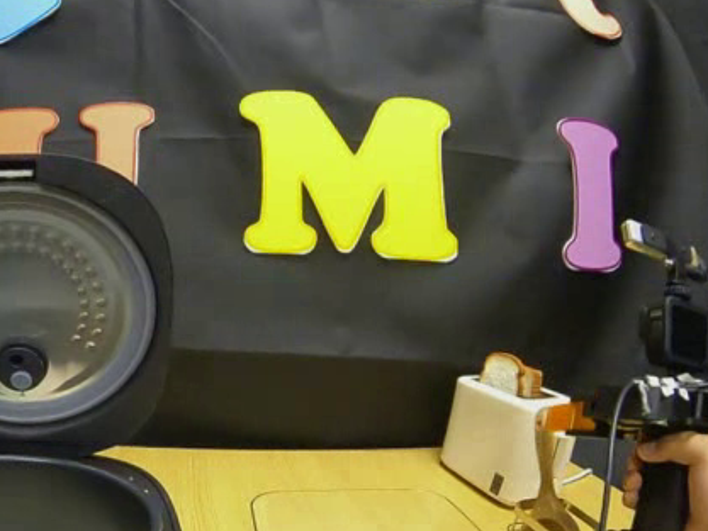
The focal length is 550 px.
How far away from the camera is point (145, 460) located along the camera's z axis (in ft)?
2.199

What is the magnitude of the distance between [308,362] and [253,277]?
163 mm

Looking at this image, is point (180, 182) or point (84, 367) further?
point (180, 182)

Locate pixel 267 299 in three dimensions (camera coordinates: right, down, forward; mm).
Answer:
(-128, 57, 788)

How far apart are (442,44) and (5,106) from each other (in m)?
0.751

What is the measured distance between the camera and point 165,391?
750 millimetres

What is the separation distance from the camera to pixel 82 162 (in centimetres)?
29.3

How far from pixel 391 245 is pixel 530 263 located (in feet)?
0.811

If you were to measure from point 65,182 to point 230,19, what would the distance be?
0.659 metres

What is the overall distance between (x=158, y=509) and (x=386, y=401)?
60.2 cm

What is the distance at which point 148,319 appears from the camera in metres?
0.335

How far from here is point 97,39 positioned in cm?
77.9

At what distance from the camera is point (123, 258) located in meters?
0.320

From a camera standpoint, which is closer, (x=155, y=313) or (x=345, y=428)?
(x=155, y=313)

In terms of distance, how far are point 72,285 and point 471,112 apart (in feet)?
2.415

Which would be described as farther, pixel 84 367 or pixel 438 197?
pixel 438 197

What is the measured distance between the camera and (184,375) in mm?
754

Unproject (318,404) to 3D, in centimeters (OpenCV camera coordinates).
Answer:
(-4.8, 23.8, 81.3)

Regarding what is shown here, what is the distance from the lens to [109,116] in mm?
766

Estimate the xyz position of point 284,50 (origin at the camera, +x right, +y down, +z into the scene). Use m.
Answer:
(-0.071, -0.390, 0.818)

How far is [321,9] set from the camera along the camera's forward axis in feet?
2.746
